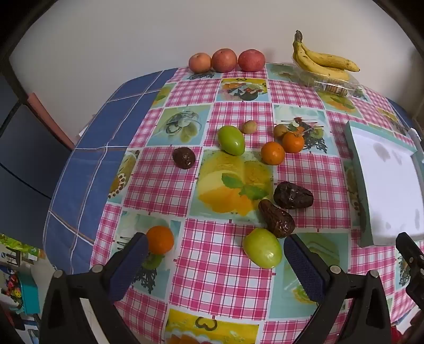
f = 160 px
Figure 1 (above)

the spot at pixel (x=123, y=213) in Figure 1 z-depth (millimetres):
242
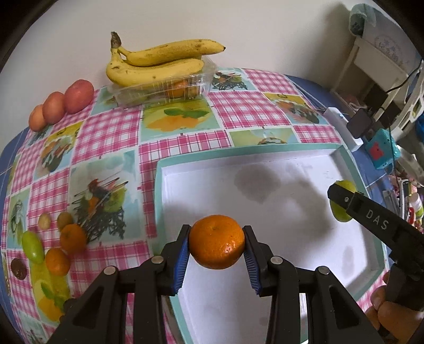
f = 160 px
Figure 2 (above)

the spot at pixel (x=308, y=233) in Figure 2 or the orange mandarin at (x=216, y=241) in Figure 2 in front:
orange mandarin at (x=216, y=241) in Figure 2
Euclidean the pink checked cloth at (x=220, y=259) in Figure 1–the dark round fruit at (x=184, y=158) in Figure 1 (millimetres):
149
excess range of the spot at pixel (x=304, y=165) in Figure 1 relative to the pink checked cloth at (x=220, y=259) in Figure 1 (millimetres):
37
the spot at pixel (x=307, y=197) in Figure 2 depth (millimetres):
191
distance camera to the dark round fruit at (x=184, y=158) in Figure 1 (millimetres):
233
